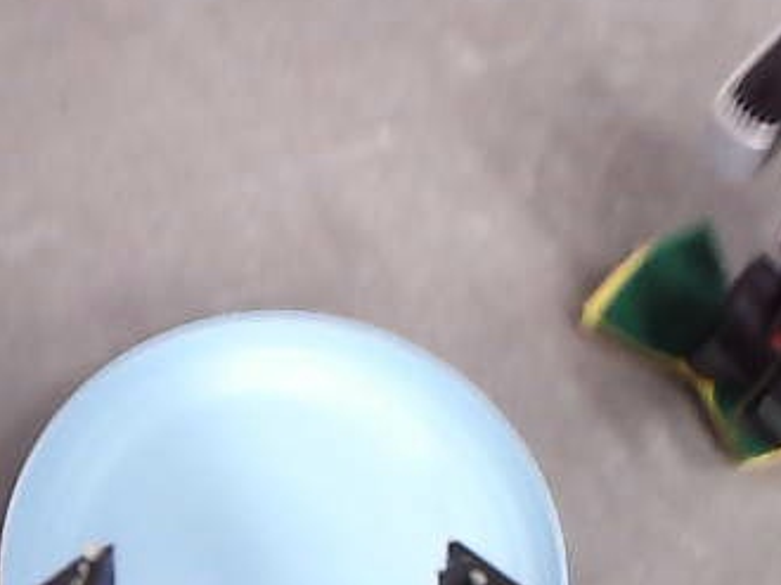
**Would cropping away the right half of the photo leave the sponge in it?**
No

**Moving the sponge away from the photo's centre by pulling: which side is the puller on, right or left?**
Right

